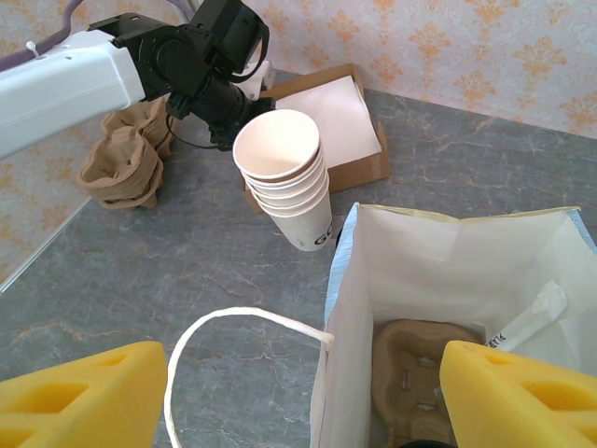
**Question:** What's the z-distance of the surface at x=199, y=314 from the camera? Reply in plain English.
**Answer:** From where the picture was taken, the surface at x=199, y=314 is about 19.0 inches away.

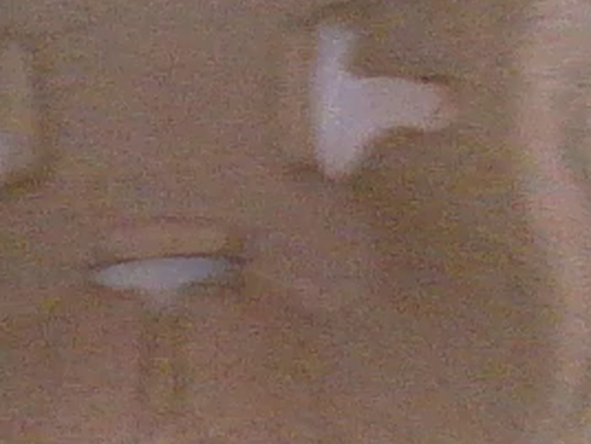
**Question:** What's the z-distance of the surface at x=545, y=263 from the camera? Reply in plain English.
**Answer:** From where the picture was taken, the surface at x=545, y=263 is about 3.7 inches away.

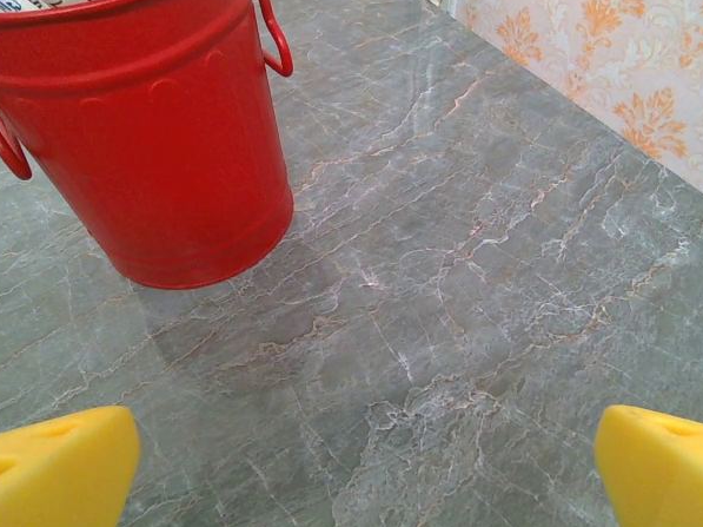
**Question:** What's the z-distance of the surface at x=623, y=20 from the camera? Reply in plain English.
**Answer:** From where the picture was taken, the surface at x=623, y=20 is about 11.2 inches away.

